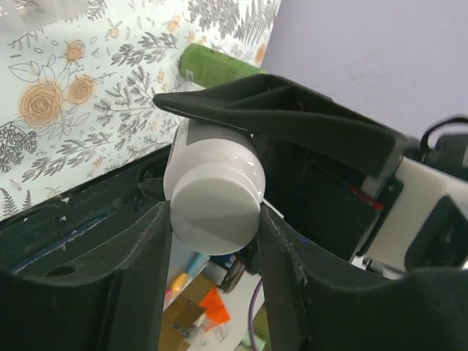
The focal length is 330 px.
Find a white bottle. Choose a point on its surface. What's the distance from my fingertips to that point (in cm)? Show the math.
Where the fingertips would meet: pixel (214, 210), depth ≈ 14.9 cm
White bottle: pixel (213, 180), depth ≈ 12.9 cm
Ahead = object depth − fingertip depth = 12.9 − 14.9 = -2.0 cm
Right of the fingertips ≈ 0.0 cm
Down from the fingertips ≈ -1.4 cm
Distance = √(ahead² + right² + down²) = √((-2.0)² + 0.0² + (-1.4)²) = 2.4 cm
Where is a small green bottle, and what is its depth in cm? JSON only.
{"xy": [204, 66], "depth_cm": 41.2}
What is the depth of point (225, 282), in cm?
251.9
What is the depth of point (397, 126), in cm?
62.8
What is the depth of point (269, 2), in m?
0.566
